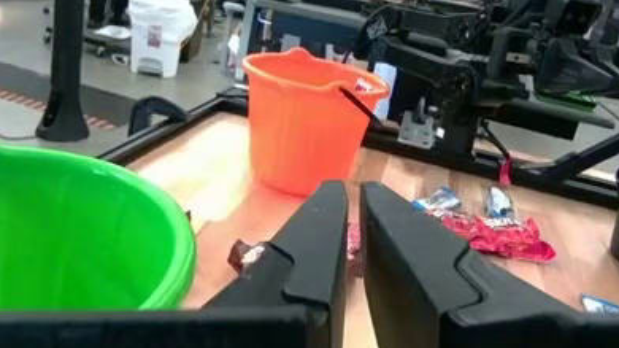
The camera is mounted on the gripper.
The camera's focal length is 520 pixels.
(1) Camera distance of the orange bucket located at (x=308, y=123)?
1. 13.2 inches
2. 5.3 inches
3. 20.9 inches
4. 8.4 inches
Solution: 3
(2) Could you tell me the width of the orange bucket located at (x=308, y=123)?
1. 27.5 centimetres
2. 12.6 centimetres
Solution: 2
